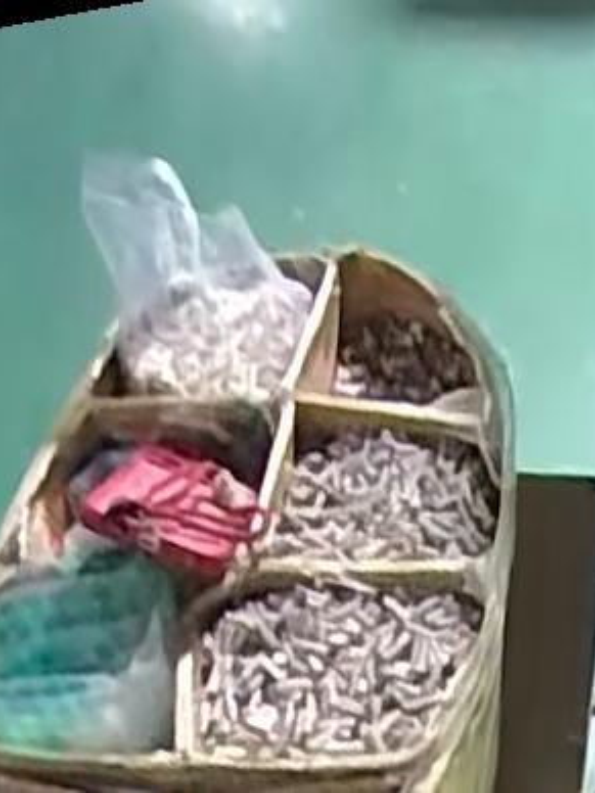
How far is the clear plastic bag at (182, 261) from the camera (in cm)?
91.9
